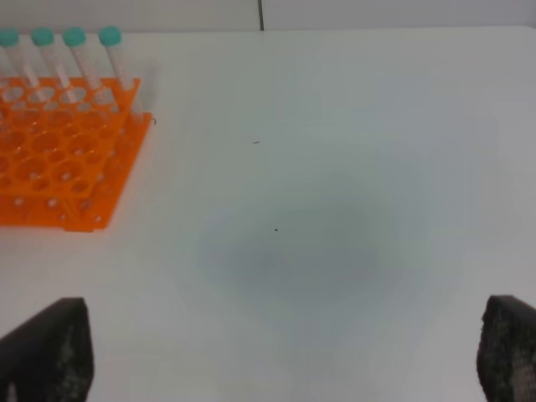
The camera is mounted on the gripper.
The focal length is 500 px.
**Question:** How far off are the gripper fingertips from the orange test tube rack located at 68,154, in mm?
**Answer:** around 420 mm

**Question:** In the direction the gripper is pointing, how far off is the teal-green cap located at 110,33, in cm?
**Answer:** around 39.7 cm

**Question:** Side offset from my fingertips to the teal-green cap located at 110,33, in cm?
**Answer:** left: 14.7 cm

